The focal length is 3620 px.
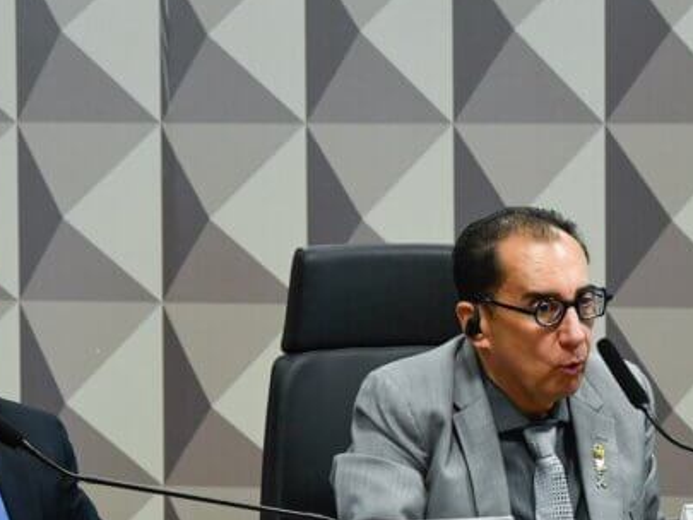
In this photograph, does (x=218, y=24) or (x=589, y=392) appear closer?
(x=589, y=392)

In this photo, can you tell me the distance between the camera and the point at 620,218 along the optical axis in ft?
27.6

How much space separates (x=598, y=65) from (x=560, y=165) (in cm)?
25

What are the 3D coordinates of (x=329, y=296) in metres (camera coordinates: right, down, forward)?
(-0.03, 0.06, 6.13)

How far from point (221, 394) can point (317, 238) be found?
418mm

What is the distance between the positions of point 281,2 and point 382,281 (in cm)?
214

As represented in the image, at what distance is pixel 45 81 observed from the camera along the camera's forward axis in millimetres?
8122

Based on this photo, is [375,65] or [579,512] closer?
[579,512]

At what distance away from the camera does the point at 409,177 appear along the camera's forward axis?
8310 mm

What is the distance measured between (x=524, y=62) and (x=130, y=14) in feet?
3.01

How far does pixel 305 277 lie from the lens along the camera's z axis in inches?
241

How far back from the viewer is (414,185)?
8317mm

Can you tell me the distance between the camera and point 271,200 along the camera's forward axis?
8249 millimetres

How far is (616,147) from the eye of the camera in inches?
330

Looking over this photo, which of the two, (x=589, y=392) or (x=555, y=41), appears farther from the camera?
(x=555, y=41)

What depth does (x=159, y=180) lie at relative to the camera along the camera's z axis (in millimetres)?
8196

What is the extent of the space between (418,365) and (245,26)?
2869 mm

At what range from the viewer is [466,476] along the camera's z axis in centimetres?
529

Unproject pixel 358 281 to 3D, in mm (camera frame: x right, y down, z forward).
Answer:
(20, 36, 6163)

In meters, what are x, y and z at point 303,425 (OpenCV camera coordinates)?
(-0.07, 0.28, 6.03)

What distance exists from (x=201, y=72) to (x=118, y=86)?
193 mm
